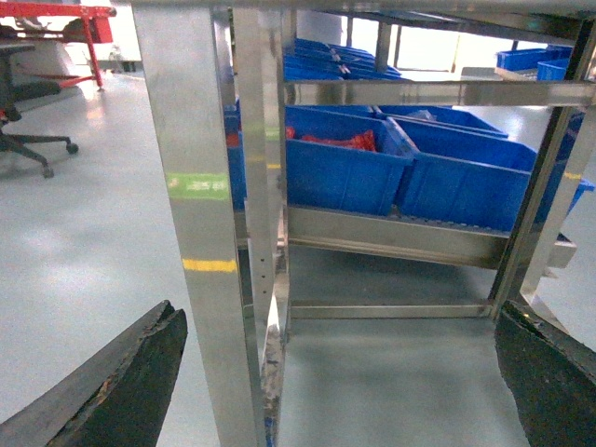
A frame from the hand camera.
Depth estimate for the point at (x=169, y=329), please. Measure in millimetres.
Maybe 90 millimetres.
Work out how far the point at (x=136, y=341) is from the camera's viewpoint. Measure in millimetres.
Depth: 79 millimetres.
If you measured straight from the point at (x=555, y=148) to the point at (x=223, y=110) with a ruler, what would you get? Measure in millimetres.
Approximately 795 millimetres.
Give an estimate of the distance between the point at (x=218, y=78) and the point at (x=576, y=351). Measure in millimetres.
About 176 millimetres.
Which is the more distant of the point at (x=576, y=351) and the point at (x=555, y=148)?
Looks like the point at (x=555, y=148).
